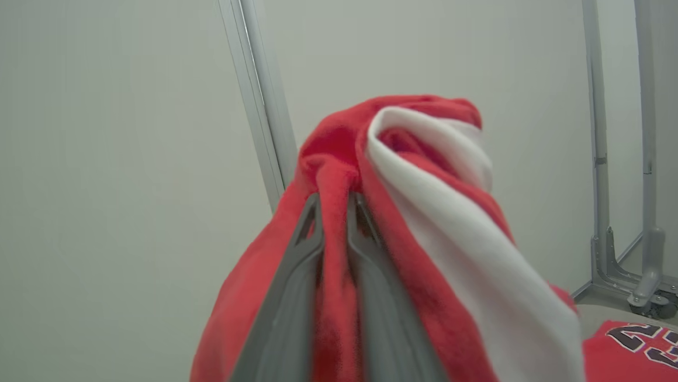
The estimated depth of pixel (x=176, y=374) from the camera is 17.1 in.
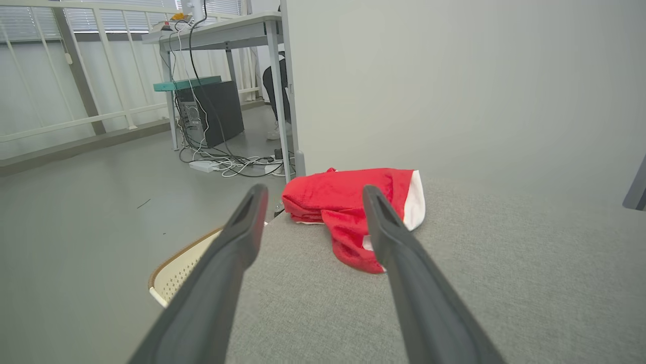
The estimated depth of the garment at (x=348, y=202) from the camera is 13.7 in.
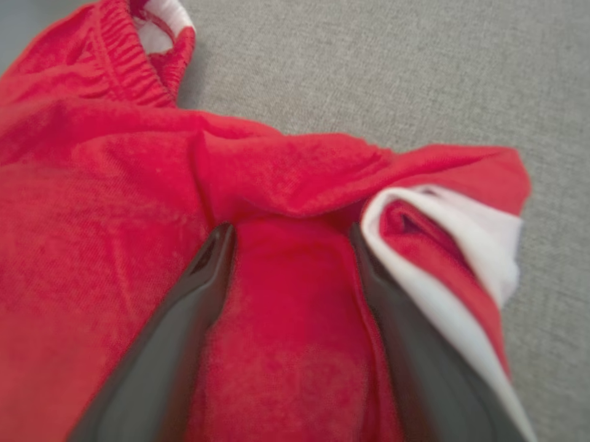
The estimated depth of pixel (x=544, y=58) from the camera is 4.0 in.
